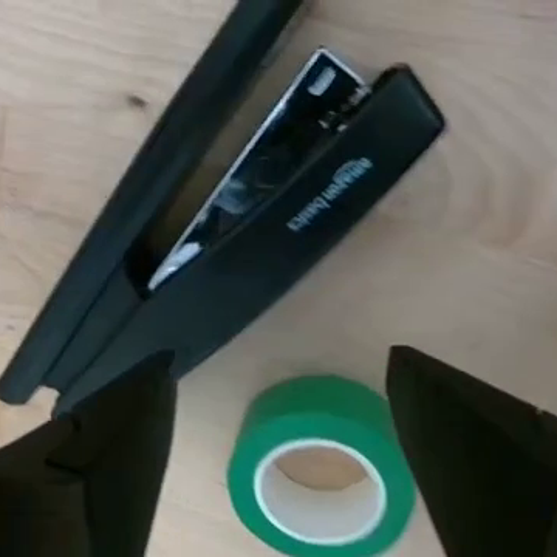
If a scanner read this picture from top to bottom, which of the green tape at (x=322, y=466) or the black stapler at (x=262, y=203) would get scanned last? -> The green tape
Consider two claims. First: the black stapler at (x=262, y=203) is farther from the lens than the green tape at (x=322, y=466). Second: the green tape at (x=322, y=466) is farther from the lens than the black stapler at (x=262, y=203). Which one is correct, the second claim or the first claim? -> The second claim
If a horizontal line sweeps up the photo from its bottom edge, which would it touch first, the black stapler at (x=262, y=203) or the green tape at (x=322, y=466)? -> The green tape
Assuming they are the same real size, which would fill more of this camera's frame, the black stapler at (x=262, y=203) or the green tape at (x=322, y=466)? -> The black stapler
